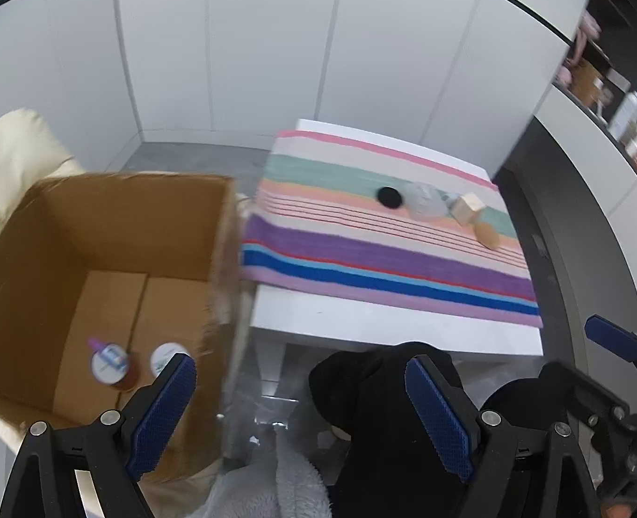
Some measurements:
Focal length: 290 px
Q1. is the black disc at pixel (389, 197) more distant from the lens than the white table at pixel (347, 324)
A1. yes

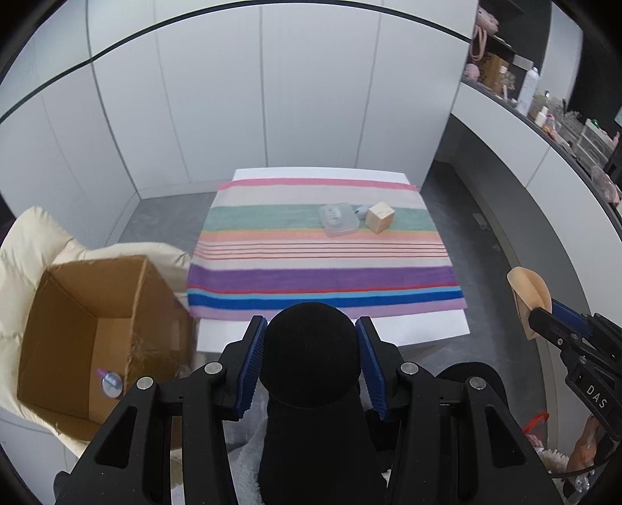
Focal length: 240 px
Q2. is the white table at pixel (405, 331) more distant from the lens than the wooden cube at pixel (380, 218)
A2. no

